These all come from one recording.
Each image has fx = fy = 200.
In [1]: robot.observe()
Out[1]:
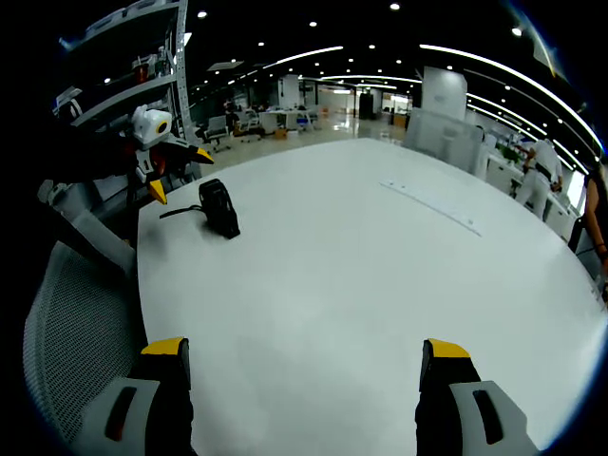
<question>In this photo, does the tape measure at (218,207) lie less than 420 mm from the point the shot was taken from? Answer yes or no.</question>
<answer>Yes</answer>
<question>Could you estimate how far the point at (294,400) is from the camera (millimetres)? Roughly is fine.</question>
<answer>Approx. 146 mm</answer>
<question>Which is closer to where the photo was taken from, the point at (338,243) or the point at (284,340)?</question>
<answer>The point at (284,340)</answer>
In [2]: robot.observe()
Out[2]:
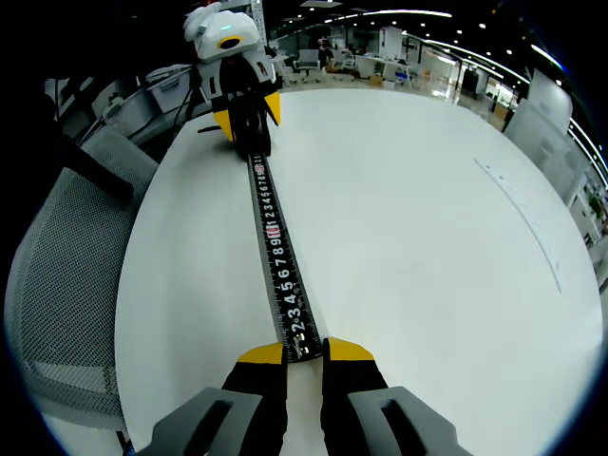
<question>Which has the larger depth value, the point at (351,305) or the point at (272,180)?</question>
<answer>The point at (272,180)</answer>
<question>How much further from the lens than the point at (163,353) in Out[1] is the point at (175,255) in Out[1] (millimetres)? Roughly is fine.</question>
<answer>Approx. 228 mm</answer>
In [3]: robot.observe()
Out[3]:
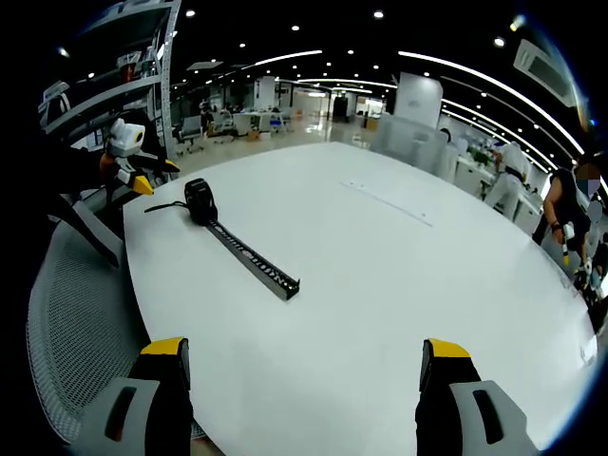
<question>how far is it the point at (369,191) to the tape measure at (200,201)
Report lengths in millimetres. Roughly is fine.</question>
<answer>Approx. 446 mm</answer>
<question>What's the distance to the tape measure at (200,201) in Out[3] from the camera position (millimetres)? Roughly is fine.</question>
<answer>Approx. 351 mm</answer>
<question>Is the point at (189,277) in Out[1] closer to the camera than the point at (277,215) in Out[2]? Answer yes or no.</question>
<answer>No</answer>
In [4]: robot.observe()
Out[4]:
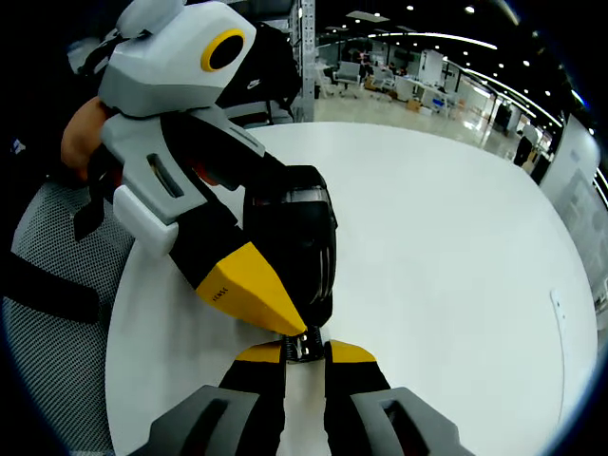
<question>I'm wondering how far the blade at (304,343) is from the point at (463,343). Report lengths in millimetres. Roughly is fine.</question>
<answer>Approx. 137 mm</answer>
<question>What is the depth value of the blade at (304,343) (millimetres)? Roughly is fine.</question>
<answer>Approx. 112 mm</answer>
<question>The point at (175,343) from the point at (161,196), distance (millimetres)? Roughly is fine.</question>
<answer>Approx. 128 mm</answer>
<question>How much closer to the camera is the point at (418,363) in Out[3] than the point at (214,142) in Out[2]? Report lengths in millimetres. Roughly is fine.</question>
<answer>114 mm</answer>
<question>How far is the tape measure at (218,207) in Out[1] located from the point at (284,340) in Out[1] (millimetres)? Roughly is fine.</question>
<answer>Approx. 241 mm</answer>
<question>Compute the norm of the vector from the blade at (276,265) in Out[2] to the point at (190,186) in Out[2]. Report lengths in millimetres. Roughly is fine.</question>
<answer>Approx. 185 mm</answer>
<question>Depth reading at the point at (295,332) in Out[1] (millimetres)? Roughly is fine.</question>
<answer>Approx. 204 mm</answer>
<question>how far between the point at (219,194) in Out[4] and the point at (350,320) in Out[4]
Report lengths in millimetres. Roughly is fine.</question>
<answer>Approx. 209 mm</answer>
